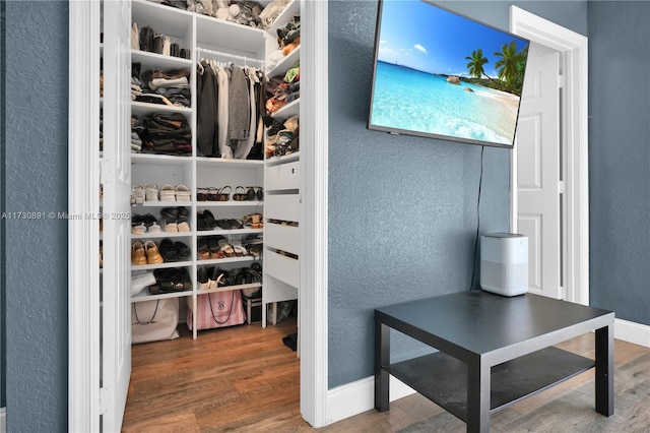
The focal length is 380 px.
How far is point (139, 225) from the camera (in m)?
2.562
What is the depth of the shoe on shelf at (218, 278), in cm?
281.8
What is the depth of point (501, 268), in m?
1.957
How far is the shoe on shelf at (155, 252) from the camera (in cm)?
259.4
